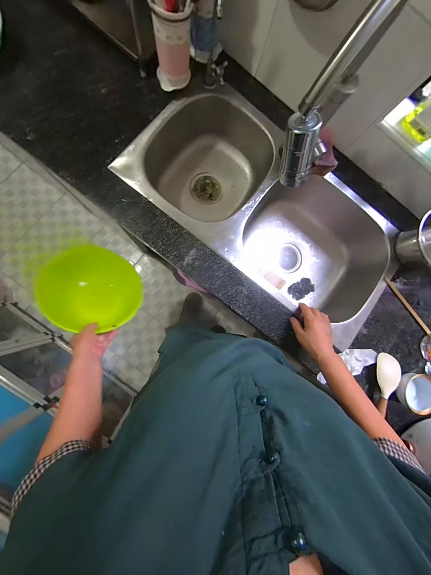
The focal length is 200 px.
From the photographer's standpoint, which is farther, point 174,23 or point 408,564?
point 174,23

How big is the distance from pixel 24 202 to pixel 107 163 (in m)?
1.213

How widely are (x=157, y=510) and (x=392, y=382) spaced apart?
64.2 cm

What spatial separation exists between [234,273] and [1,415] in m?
0.899

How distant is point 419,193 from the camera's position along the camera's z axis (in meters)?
0.607

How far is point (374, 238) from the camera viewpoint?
2.043ft

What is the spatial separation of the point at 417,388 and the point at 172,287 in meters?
1.129

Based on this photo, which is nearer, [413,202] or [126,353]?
[413,202]

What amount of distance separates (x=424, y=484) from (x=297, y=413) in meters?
0.176

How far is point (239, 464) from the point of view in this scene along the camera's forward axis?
190 millimetres

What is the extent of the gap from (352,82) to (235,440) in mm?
605

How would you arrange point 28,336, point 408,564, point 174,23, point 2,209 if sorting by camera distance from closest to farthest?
point 408,564
point 174,23
point 28,336
point 2,209

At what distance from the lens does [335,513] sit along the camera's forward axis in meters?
0.161

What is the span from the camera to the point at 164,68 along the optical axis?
0.499 metres

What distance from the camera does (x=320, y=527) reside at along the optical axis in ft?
0.480

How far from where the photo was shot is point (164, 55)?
47.4 centimetres

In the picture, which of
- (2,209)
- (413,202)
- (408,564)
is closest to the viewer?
(408,564)

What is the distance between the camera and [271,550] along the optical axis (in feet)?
0.448

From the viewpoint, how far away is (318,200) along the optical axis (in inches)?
25.50

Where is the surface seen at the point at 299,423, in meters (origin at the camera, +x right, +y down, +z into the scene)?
(0.093, 0.151, 0.221)

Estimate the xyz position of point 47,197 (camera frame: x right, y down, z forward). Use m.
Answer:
(-1.075, -0.577, 1.282)

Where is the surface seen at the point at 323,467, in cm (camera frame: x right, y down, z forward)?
(10.5, 17.4, 19.4)
